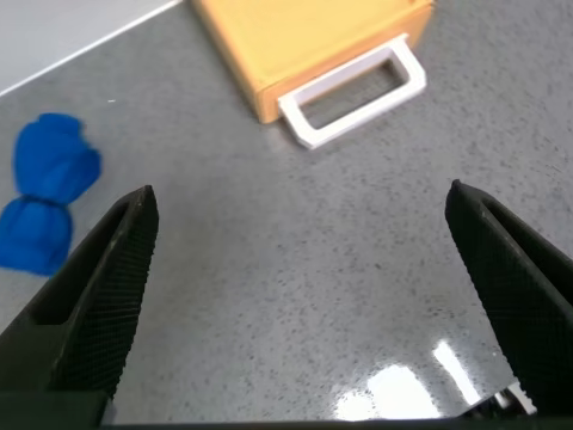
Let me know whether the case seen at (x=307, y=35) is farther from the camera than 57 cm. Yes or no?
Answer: no
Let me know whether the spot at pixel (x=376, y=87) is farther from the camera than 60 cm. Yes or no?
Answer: no
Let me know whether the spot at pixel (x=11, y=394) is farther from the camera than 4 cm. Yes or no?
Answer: yes
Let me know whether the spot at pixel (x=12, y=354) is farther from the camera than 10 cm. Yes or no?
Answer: no
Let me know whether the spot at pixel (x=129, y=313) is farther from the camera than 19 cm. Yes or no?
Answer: no
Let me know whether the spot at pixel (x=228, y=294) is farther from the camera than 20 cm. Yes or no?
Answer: yes
